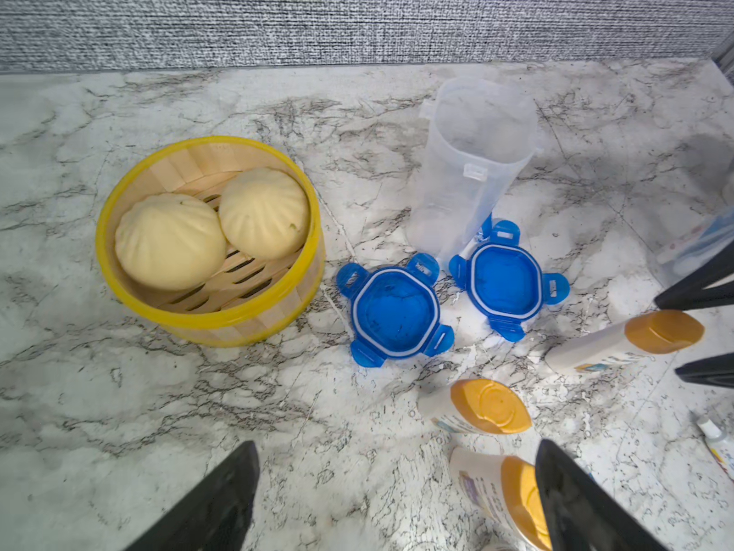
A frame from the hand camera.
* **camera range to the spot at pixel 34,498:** 22.9 cm
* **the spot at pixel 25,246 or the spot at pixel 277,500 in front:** the spot at pixel 277,500
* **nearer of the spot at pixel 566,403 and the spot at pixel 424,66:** the spot at pixel 566,403
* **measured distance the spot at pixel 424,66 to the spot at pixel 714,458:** 52.7 cm
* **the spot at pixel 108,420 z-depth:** 24.9 cm
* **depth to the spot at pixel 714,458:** 25.6 cm
